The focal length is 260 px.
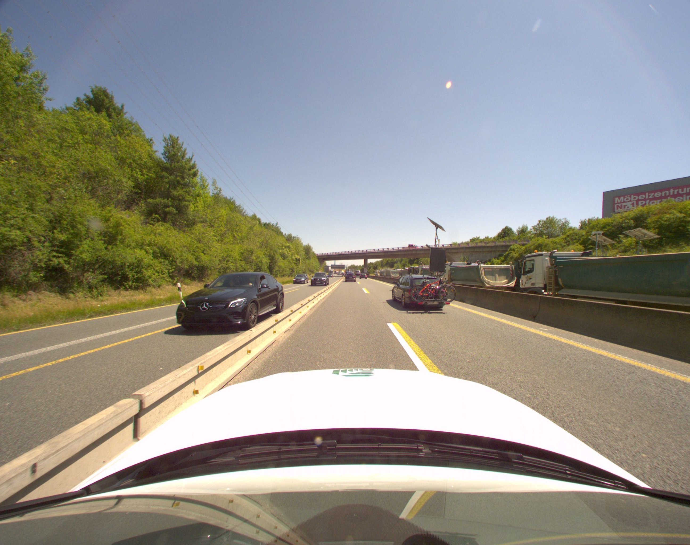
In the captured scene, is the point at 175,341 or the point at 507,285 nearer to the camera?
the point at 175,341

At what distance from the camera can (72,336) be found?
633cm

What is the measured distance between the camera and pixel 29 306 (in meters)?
9.09

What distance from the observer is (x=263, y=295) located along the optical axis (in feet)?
26.5

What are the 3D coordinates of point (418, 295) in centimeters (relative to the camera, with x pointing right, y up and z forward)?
(254, -91, 952)

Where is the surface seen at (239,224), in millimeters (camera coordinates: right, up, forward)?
(-15752, 6624, 36935)

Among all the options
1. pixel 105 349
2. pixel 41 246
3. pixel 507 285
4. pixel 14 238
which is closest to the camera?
pixel 105 349

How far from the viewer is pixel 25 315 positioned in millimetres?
7967

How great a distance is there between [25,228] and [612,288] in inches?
890

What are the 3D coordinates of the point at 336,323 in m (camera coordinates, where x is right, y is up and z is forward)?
(-0.40, -1.57, 7.74)

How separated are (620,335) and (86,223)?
19261mm

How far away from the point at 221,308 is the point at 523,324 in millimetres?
8722

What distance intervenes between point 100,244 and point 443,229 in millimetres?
23502

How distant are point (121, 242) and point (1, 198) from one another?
4752 mm

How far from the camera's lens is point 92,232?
464 inches

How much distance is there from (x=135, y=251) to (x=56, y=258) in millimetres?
4905

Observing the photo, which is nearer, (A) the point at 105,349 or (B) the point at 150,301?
(A) the point at 105,349

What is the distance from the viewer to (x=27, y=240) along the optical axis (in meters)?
9.39

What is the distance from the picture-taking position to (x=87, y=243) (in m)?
12.0

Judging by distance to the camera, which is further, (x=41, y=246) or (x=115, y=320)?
(x=41, y=246)

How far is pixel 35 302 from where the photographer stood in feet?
33.5

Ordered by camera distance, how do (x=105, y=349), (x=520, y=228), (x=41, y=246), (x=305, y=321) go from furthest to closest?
(x=520, y=228) > (x=41, y=246) > (x=305, y=321) > (x=105, y=349)

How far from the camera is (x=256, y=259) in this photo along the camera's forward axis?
116ft
